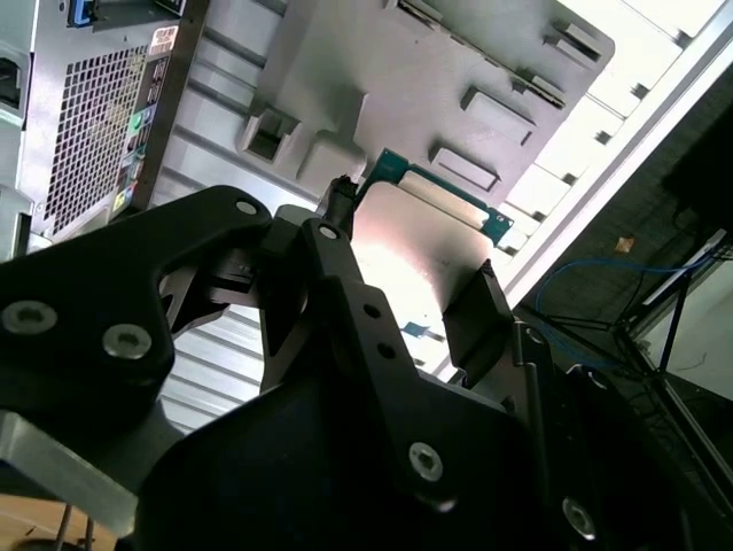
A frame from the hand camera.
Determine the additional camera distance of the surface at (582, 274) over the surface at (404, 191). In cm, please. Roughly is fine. 124
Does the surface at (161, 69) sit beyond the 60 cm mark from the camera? no
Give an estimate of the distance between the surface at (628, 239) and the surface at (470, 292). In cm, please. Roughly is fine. 138
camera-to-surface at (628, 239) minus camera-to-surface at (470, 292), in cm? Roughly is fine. 117
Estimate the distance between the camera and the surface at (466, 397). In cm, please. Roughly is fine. 9
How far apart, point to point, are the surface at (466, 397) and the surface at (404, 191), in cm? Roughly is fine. 8
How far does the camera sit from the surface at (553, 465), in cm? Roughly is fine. 8
